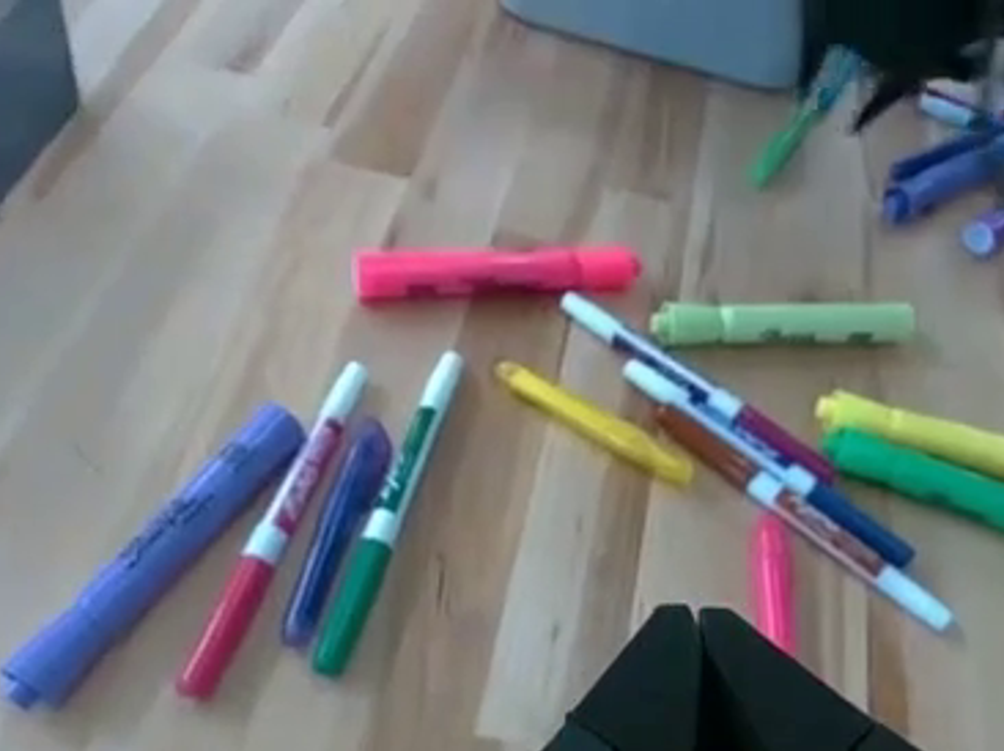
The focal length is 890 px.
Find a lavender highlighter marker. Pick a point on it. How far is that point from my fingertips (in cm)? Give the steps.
Where the fingertips would meet: pixel (709, 657), depth ≈ 11.0 cm
Lavender highlighter marker: pixel (56, 659), depth ≈ 25.5 cm
Ahead = object depth − fingertip depth = 25.5 − 11.0 = 14.5 cm
Right of the fingertips ≈ -17.5 cm
Down from the fingertips ≈ 2.6 cm
Total distance = √(ahead² + right² + down²) = √(14.5² + (-17.5)² + 2.6²) = 22.9 cm
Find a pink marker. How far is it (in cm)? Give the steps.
Position in the image: (555, 269)
Opposite edges: (355, 277), (640, 266)
Apparent span = √((640 − 355)² + (277 − 266)²) = 285 px
Real span ≈ 12.0 cm
Distance from the camera = focal length × real span / apparent span = 890 × 12.0 / 285 = 37.5 cm
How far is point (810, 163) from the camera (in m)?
0.479
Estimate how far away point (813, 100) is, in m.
0.505
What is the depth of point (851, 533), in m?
0.344
